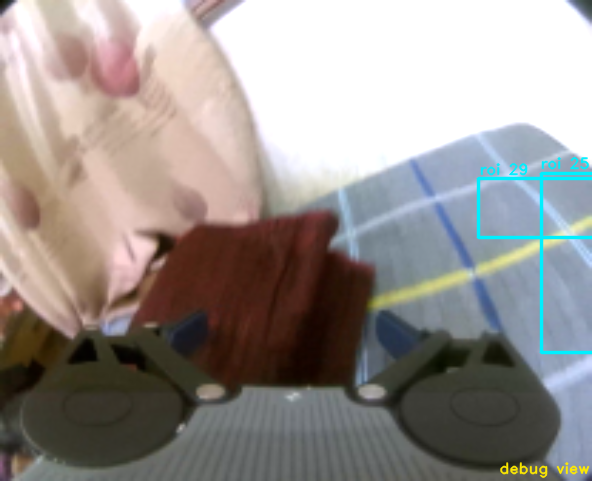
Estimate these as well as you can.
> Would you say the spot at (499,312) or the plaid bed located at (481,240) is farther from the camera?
The plaid bed located at (481,240)
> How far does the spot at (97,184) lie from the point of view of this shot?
14.0 in
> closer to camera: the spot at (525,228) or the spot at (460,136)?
The spot at (525,228)
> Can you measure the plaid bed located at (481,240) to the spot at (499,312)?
2.9 in
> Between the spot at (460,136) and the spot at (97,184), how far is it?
21.9 in
